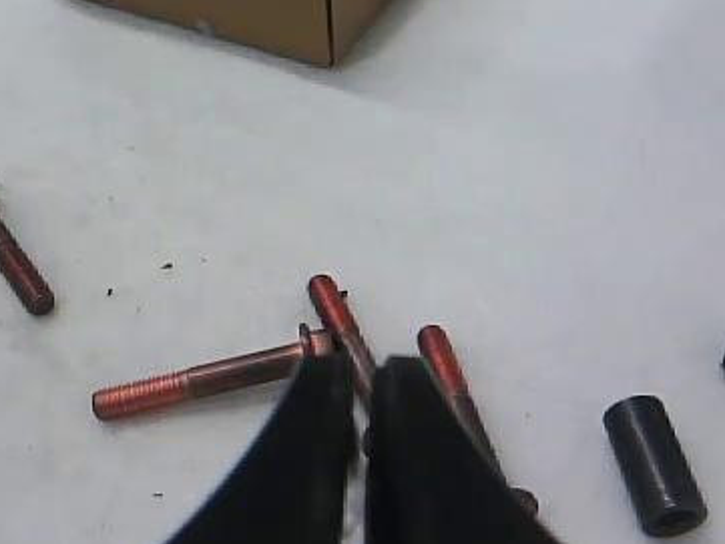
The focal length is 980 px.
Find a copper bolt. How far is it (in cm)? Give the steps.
Location: (274, 364)
Endpoints: (96, 416), (329, 339)
Size in pixels = √((329 − 96)² + (416 − 339)²) = 245 px
Actual size ≈ 7.3 cm
Distance = focal length × actual size / size in pixels = 980 × 7.3 / 245 = 29.2 cm
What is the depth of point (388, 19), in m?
0.441
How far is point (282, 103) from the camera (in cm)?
40.2
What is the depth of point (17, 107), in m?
0.405
